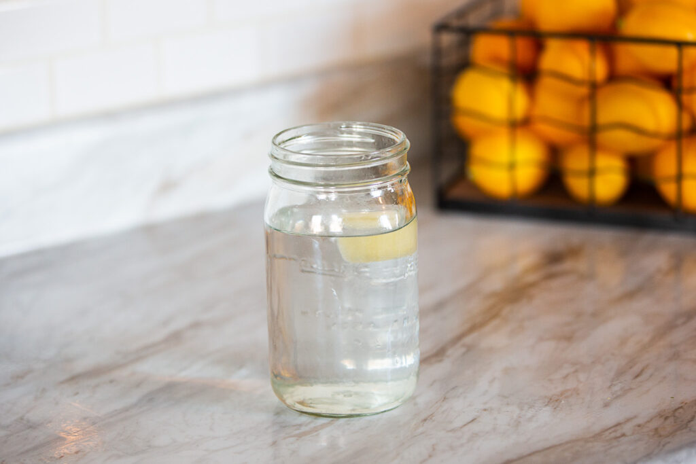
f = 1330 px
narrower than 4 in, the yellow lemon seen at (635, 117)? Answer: yes
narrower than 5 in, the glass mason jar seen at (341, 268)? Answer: yes
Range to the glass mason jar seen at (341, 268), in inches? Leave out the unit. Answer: 32.3
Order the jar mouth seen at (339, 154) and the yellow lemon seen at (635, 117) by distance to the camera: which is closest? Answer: jar mouth
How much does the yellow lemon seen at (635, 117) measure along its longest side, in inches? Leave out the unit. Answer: 3.6
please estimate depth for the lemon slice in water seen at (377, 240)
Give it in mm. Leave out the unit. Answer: 818
